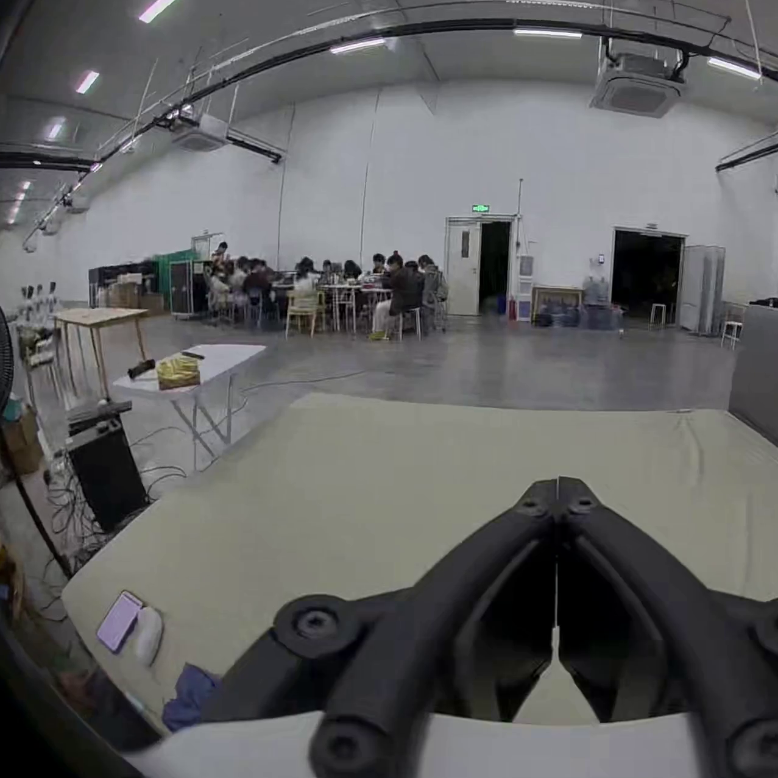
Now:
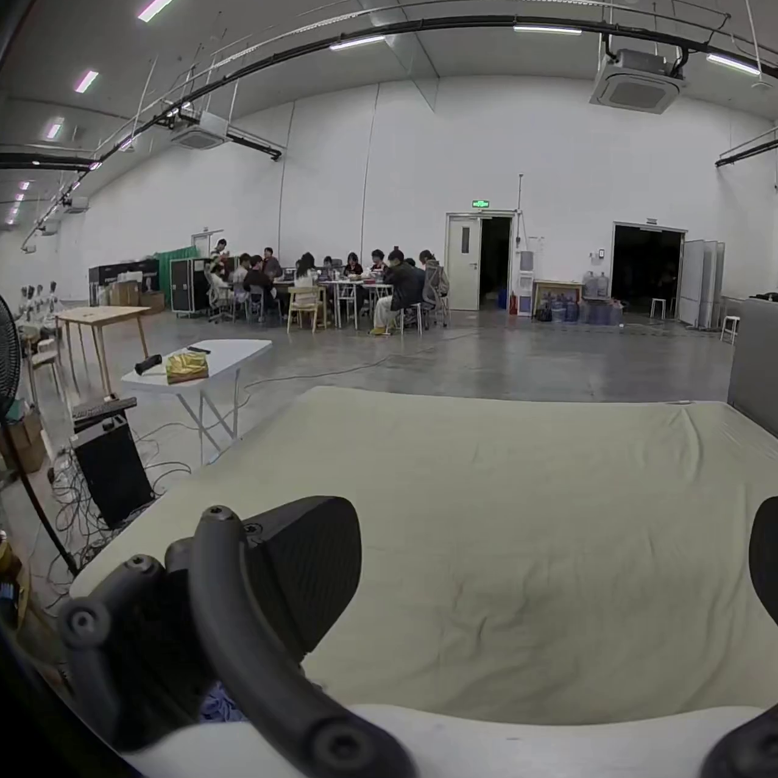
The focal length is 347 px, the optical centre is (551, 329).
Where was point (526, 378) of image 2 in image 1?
[525, 384]
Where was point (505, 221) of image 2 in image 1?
[505, 226]
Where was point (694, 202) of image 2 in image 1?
[694, 207]
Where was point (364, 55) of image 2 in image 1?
[364, 58]
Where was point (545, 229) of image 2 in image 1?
[545, 234]
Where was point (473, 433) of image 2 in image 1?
[469, 443]
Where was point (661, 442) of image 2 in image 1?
[661, 453]
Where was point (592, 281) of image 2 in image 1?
[592, 286]
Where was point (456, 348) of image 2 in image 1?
[455, 354]
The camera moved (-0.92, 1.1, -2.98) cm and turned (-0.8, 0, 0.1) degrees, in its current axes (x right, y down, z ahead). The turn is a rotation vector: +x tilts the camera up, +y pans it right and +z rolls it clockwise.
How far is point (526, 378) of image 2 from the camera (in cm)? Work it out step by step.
Match in image 1: (525, 384)
Lens distortion: small
With the camera's turn undone = (525, 384) rotated by (0.8, 0, -0.1) degrees = (525, 379)
Parallax in x = 525 - 526 = -1 px, too small to triangulate
Depth by eye: about 344.1 cm
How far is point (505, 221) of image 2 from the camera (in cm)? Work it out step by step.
Match in image 1: (505, 226)
Lens distortion: small
With the camera's turn undone = (505, 226) rotated by (0.8, 0, -0.1) degrees = (505, 221)
Parallax in x = 505 - 505 = 0 px, too small to triangulate
Depth by eye: about 701.5 cm
